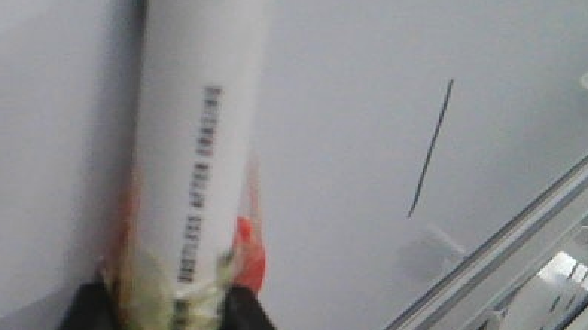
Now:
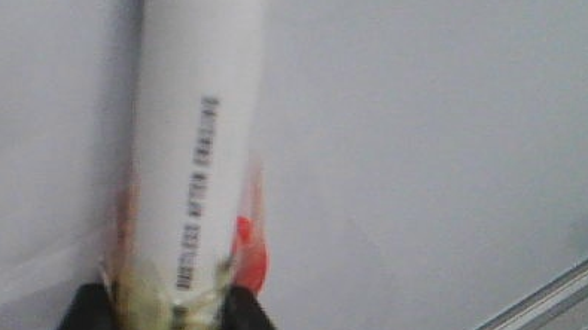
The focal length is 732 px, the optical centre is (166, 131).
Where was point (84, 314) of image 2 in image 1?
on the gripper
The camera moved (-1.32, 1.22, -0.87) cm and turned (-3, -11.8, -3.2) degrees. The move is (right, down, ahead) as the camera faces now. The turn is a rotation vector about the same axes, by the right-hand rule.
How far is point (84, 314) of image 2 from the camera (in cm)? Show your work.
In image 1: it moves with the camera, so can't triangulate
Depth by eye: about 10.0 cm
